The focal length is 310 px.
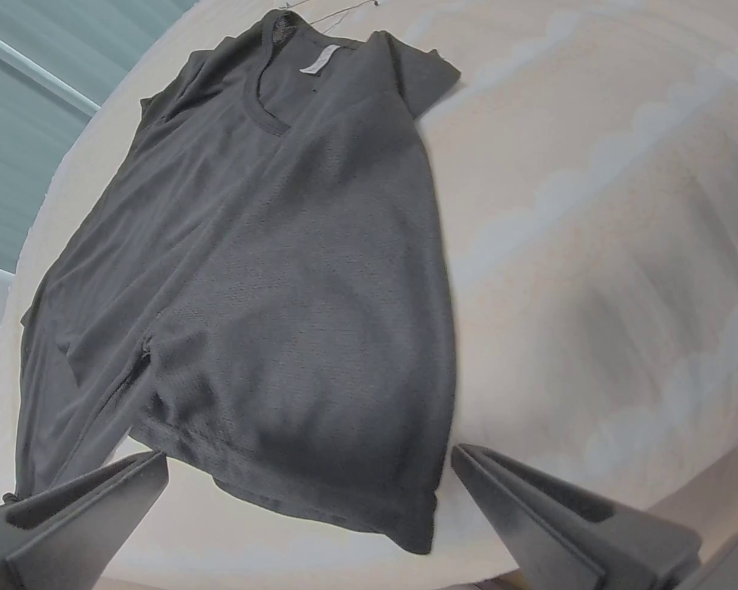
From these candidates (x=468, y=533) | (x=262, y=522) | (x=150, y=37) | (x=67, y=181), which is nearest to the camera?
(x=468, y=533)

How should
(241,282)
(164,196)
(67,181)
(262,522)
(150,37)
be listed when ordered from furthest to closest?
(150,37)
(67,181)
(164,196)
(241,282)
(262,522)

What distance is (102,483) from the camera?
0.162 ft

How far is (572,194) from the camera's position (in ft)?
0.35

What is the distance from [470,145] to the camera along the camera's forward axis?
12.9 cm

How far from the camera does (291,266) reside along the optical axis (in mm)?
139

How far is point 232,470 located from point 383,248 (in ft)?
0.37

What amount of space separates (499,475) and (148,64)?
3.513ft

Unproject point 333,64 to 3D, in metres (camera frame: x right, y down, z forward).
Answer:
(-0.018, -0.160, 0.187)

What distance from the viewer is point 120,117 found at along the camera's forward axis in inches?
19.40

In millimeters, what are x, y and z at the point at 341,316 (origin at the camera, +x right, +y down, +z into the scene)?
(-11, 8, 123)

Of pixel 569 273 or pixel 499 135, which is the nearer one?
pixel 569 273

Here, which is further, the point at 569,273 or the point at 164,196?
the point at 164,196

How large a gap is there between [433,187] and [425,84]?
6.8 centimetres

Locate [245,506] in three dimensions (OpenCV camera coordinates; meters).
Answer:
(-0.050, 0.092, 0.112)

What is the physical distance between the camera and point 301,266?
0.449ft

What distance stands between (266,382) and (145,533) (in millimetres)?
133

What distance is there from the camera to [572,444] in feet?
0.28

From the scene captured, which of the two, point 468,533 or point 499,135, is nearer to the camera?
point 468,533

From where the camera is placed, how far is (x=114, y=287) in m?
0.21

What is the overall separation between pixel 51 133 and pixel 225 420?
1984 millimetres

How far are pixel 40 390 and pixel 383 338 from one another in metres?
0.44

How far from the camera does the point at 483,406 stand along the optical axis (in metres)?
0.10
